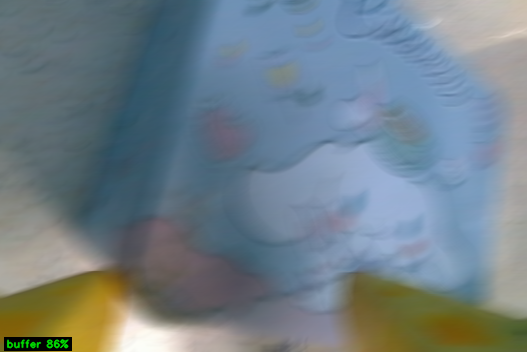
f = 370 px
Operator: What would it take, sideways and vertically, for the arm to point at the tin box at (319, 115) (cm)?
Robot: right: 2.9, then up: 2.9
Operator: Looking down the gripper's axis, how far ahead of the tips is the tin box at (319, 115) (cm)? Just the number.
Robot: 4.7
